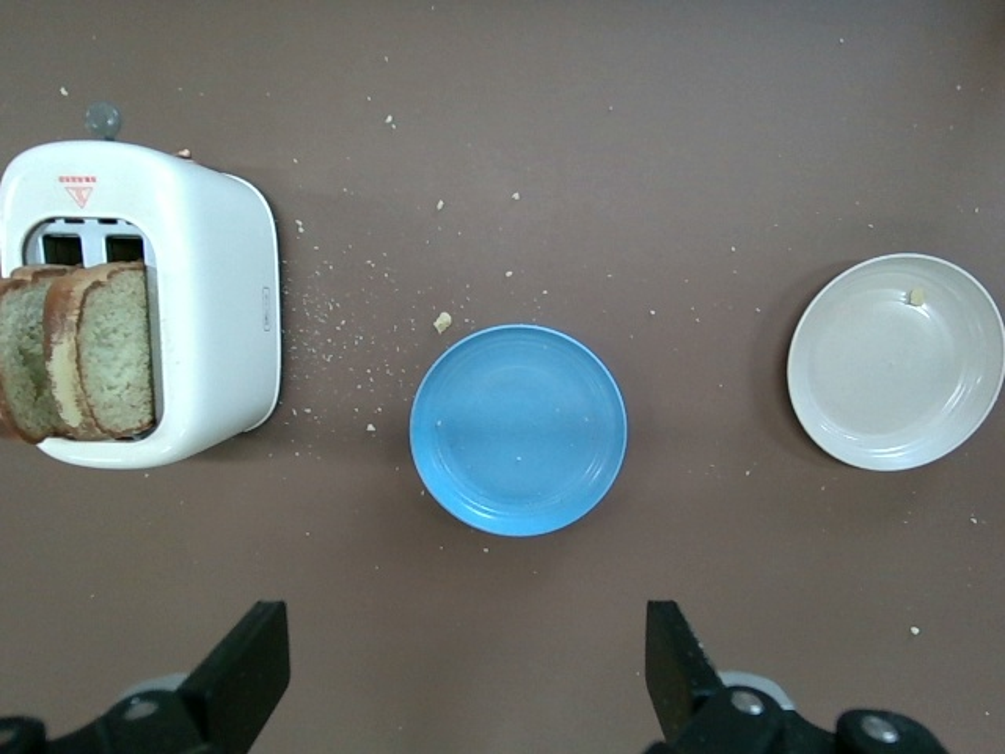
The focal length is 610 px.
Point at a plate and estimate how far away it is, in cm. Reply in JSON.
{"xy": [899, 344], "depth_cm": 54.9}
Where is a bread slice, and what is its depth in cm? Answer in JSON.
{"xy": [96, 307], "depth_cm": 35.6}
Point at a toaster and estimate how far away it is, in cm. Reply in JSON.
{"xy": [82, 203], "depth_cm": 39.3}
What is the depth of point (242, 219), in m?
0.477
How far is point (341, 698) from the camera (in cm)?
62.3
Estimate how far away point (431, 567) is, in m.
0.601
